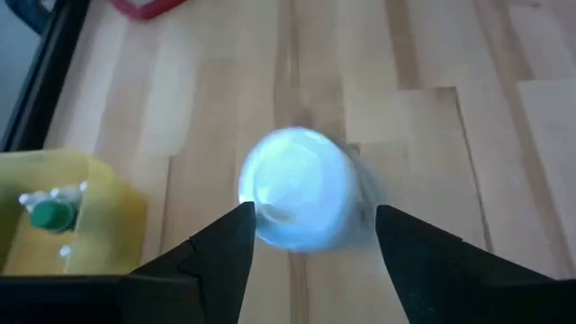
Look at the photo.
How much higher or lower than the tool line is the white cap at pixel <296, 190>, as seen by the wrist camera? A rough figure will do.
2 millimetres up in the tool frame.
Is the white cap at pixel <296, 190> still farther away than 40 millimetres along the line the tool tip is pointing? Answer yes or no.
no
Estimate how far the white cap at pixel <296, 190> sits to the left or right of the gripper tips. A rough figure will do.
I'd say 8 millimetres to the left.
